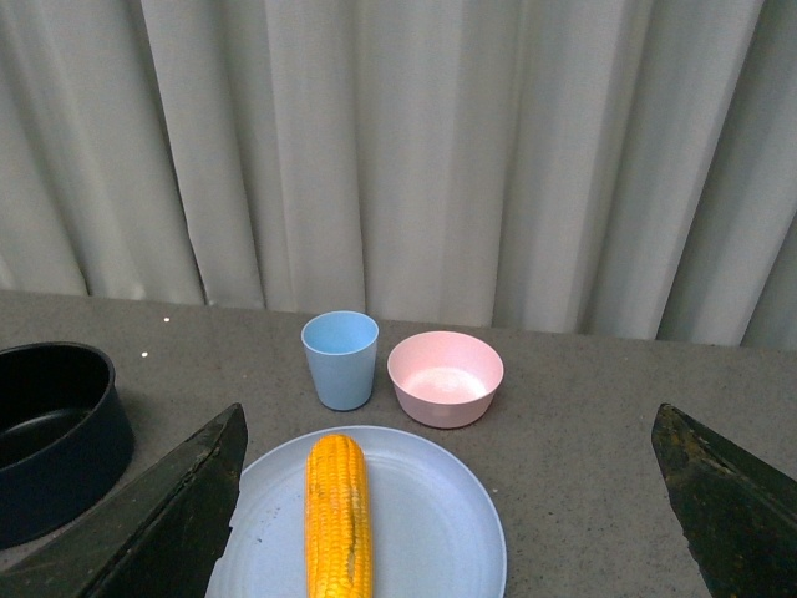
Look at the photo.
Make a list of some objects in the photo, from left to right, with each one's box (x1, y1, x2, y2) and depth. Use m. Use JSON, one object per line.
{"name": "black pot", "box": [0, 343, 133, 549], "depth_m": 0.375}
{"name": "light blue plate", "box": [207, 426, 507, 598], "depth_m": 0.390}
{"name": "blue cup", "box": [301, 311, 379, 411], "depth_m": 0.537}
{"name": "yellow corn cob", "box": [305, 434, 372, 598], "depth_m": 0.341}
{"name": "pink bowl", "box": [387, 331, 503, 429], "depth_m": 0.555}

